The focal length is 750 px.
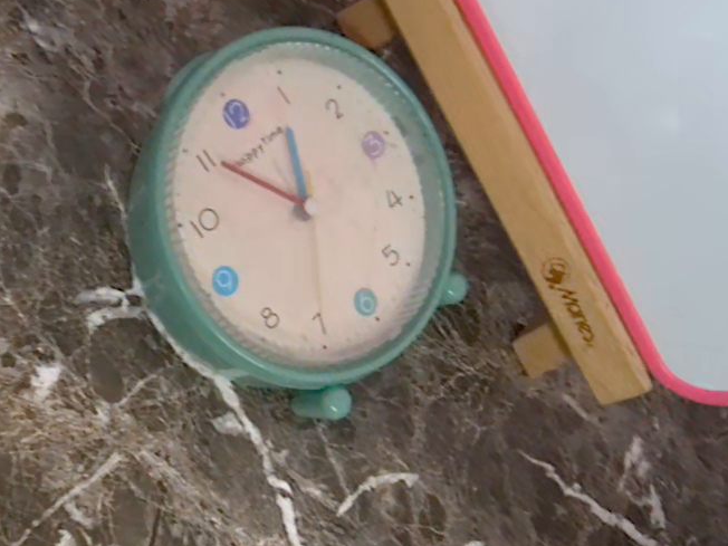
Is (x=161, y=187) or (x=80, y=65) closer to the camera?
(x=161, y=187)

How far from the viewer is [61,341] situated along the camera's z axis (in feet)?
0.855

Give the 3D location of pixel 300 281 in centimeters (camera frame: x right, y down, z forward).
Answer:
(-2.5, 0.4, 28.2)

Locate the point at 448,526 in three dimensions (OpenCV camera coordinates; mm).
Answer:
(34, 105, 335)

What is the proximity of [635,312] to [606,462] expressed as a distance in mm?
97

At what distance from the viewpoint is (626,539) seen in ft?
1.265

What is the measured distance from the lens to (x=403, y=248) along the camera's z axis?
0.308 m

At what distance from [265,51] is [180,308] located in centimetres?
9.4

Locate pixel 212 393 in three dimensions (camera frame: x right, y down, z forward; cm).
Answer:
(-6.1, 4.5, 28.8)

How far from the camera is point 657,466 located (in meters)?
0.402

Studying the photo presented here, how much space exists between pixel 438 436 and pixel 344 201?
10.9cm

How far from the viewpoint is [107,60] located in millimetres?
287

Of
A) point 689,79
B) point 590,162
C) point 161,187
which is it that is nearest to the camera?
point 161,187

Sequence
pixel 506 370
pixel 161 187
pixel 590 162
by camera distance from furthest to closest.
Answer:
pixel 506 370, pixel 590 162, pixel 161 187

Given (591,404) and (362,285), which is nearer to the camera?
(362,285)

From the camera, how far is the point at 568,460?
1.229 ft

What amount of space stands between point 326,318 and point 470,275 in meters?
0.098

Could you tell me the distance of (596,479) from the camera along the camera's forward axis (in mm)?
381

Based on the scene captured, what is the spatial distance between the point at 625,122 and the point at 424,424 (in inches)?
5.19

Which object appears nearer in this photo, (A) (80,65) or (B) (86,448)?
(B) (86,448)

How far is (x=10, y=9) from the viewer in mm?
271

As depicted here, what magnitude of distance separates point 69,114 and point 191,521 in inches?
6.04

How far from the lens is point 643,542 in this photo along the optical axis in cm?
39.0
